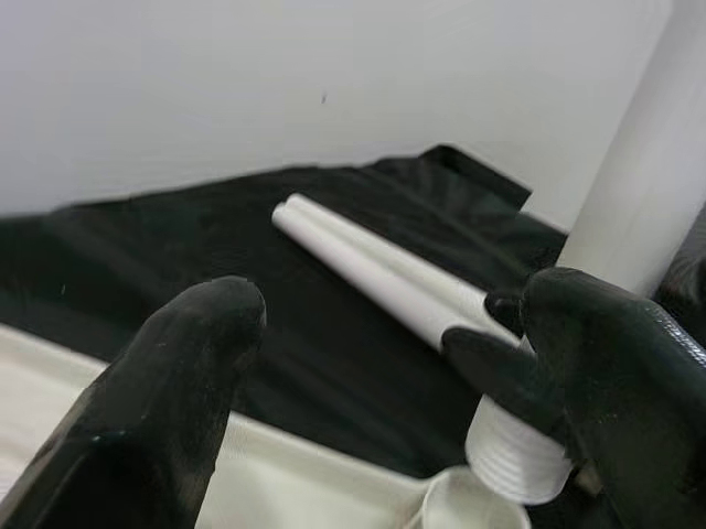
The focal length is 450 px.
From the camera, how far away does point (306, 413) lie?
1.117 feet

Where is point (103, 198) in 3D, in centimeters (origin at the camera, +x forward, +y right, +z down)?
(50.6, -29.0, -7.4)

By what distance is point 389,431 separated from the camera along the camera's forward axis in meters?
0.333

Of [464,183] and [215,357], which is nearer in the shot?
[215,357]

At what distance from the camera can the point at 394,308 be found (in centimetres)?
42.2

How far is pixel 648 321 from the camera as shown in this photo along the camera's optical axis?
70 millimetres

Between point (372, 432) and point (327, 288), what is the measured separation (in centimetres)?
17.8

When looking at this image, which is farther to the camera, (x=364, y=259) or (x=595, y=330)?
(x=364, y=259)

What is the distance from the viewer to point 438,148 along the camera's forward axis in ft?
2.690

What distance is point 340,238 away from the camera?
19.19 inches

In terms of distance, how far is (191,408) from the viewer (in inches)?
2.55

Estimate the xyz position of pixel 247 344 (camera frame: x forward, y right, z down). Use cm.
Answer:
(8.5, -2.1, 1.5)

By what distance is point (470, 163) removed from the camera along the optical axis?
814 millimetres

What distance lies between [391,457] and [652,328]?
27.6 cm

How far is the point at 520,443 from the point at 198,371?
7.19 inches

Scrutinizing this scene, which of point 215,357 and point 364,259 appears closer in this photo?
point 215,357

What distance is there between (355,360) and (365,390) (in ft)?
0.110

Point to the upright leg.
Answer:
(634,209)
